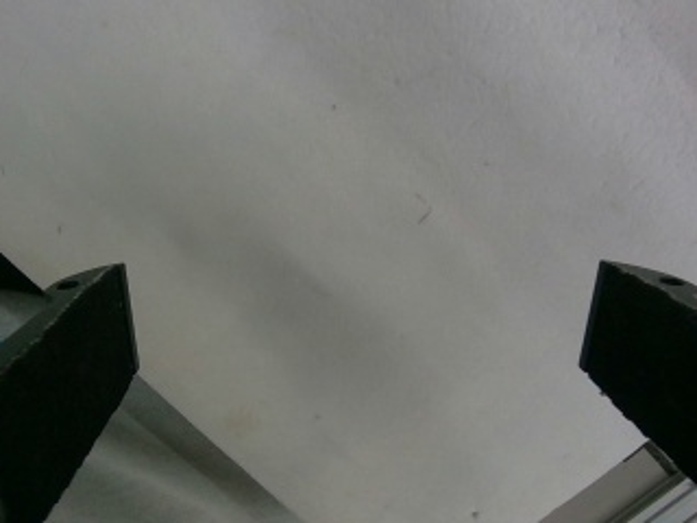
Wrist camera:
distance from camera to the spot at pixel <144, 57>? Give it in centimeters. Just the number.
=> 12.8
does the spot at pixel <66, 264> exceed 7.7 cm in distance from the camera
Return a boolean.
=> True
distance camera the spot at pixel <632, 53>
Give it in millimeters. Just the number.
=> 137
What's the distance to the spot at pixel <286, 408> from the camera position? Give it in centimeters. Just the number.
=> 14.9
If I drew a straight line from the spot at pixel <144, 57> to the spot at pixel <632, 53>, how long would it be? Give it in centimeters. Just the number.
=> 13.5
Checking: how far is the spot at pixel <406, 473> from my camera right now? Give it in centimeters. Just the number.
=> 15.6
